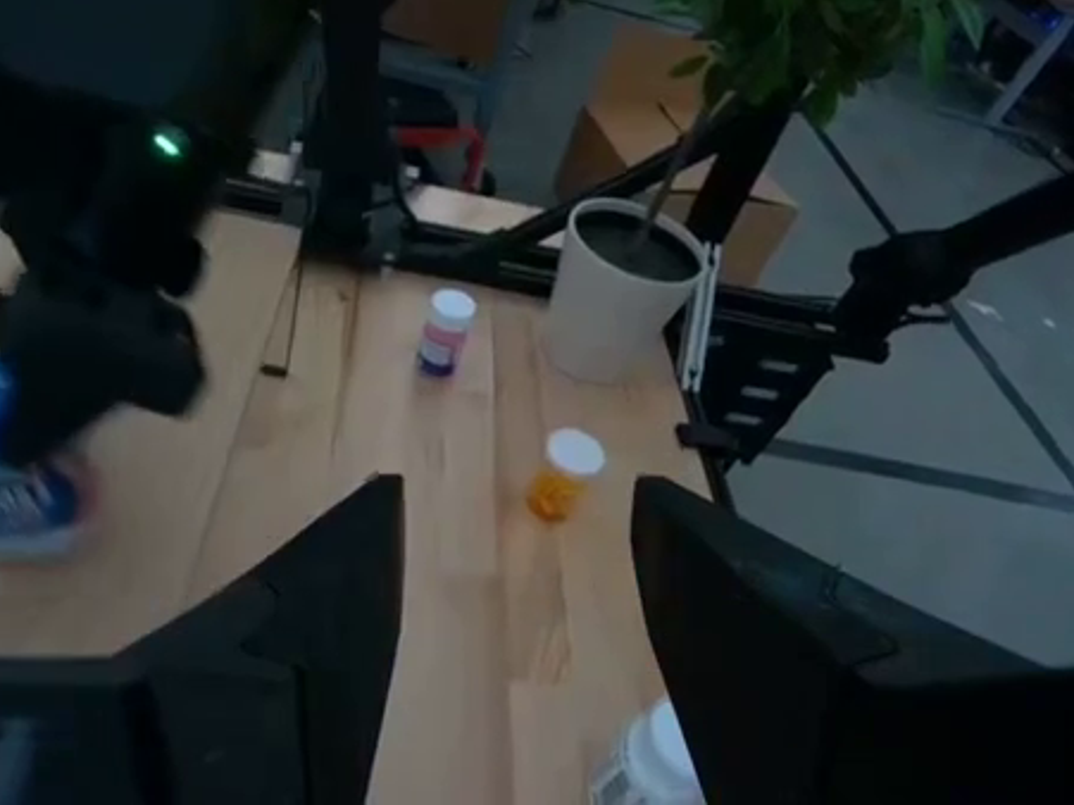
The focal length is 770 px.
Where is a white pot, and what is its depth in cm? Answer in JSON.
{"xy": [610, 313], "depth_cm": 68.9}
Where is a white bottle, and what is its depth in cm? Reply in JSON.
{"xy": [653, 734], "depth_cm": 41.3}
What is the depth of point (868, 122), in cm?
429.0
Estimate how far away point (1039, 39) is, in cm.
464.7
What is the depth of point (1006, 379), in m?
2.64
